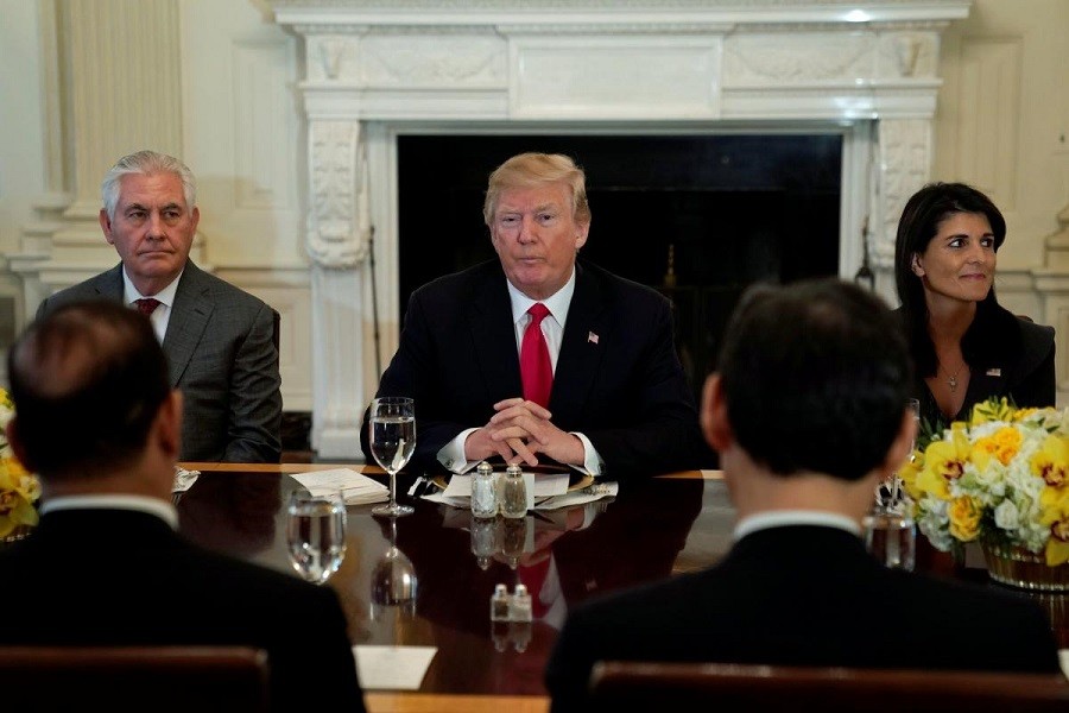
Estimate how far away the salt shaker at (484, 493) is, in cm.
219.9
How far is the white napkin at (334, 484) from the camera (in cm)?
244.9
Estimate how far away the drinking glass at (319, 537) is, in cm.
162.9
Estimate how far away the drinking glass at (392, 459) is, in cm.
223.8
